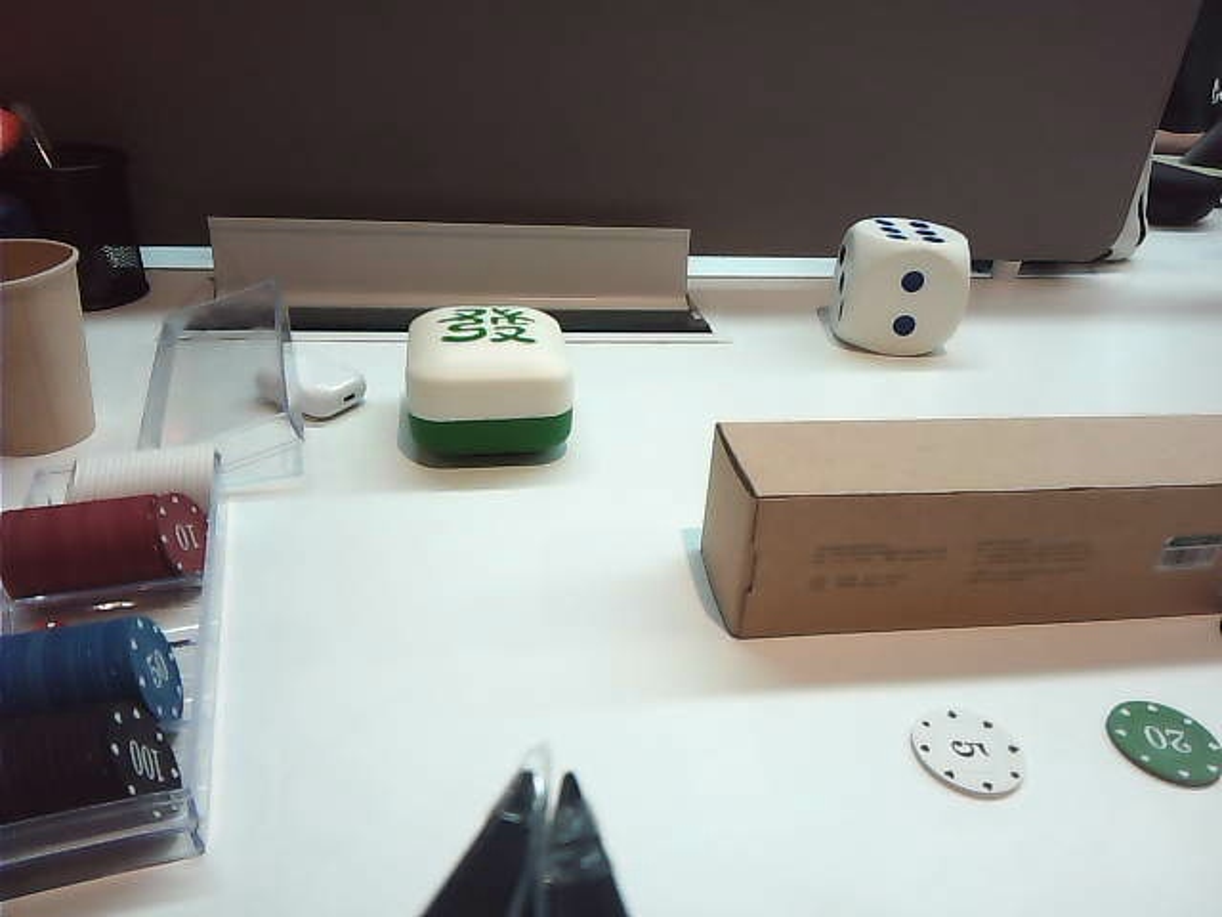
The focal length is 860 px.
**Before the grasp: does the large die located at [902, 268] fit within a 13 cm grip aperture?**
Yes

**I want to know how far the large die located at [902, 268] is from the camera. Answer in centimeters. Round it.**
Measured from the camera, the large die located at [902, 268] is 60 cm away.

